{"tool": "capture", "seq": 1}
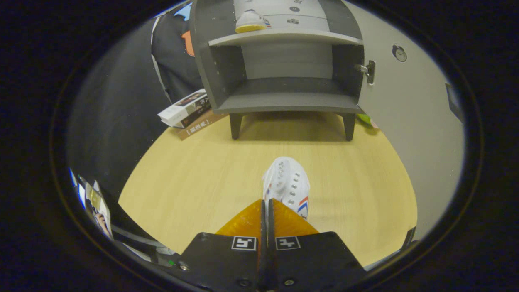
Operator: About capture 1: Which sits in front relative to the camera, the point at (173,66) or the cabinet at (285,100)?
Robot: the cabinet at (285,100)
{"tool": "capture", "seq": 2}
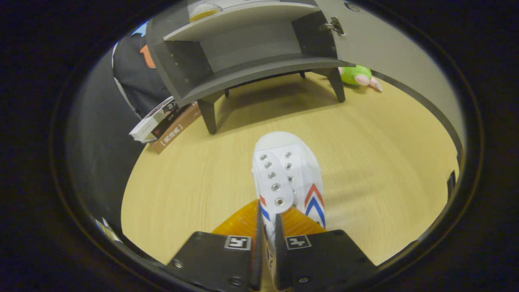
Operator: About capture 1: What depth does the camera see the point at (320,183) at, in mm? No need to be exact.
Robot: 235 millimeters
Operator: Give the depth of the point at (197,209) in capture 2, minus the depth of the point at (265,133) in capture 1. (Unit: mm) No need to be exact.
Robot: -228 millimeters
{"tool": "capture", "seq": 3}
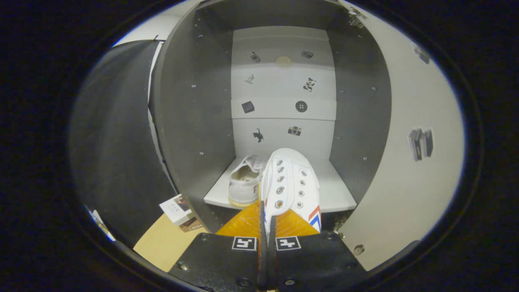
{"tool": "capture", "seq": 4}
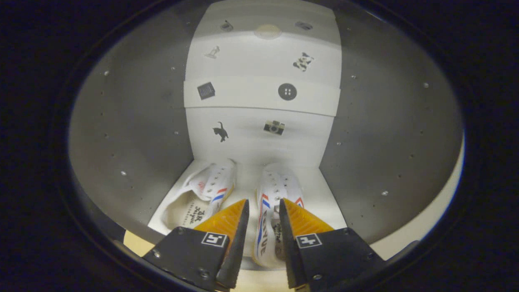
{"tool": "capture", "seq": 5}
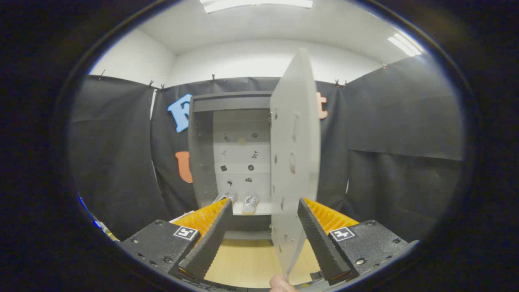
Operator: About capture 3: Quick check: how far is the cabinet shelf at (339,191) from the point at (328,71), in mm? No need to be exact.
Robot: 417 millimeters
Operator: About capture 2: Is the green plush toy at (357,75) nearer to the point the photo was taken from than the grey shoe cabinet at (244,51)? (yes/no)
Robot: yes
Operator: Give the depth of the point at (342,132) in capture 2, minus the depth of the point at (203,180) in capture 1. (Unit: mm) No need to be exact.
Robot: -86 millimeters
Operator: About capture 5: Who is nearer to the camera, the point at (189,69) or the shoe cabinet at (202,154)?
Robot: the shoe cabinet at (202,154)
